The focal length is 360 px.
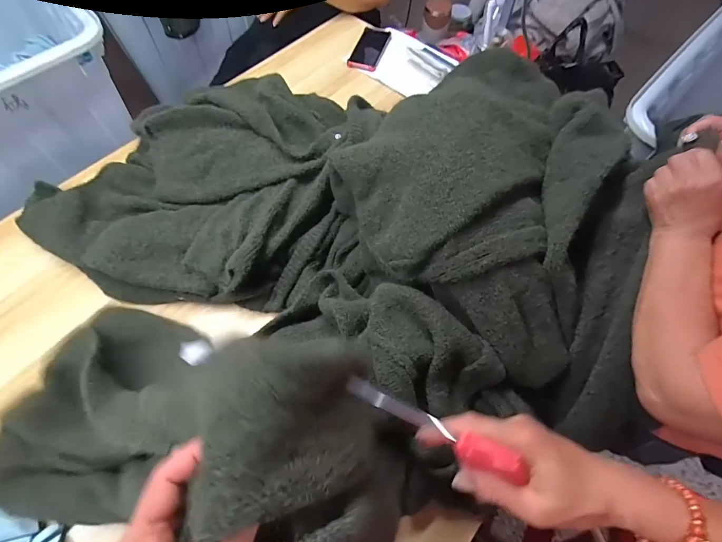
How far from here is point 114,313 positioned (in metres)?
0.598

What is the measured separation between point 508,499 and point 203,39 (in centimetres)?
172.3

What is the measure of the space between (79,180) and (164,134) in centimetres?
20.3

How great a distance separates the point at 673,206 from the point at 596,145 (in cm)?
12.0

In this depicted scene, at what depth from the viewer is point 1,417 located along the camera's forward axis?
1.777 ft

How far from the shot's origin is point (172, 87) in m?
1.470

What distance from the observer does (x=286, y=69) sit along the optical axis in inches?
36.43

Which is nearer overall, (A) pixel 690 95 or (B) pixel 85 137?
(B) pixel 85 137

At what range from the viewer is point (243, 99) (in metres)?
0.758

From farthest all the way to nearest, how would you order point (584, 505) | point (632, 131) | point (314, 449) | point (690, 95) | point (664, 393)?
point (690, 95)
point (632, 131)
point (664, 393)
point (584, 505)
point (314, 449)

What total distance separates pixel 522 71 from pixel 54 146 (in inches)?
49.51

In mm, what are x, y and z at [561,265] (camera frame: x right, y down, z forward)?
(254, -7, 461)

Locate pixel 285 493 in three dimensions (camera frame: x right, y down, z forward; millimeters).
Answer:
(-43, 127, 209)

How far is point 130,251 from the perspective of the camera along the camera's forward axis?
0.630 meters

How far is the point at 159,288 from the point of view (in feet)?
2.064

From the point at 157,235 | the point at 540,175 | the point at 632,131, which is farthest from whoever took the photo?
the point at 632,131

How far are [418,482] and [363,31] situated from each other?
107.3 cm

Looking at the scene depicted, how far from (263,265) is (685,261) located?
575mm

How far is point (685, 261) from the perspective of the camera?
1.390 feet

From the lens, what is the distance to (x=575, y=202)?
45.7cm

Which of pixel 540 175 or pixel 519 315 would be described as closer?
pixel 519 315

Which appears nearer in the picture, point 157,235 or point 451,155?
point 451,155

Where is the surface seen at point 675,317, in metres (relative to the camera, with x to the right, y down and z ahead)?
(0.341, 0.050, 0.394)
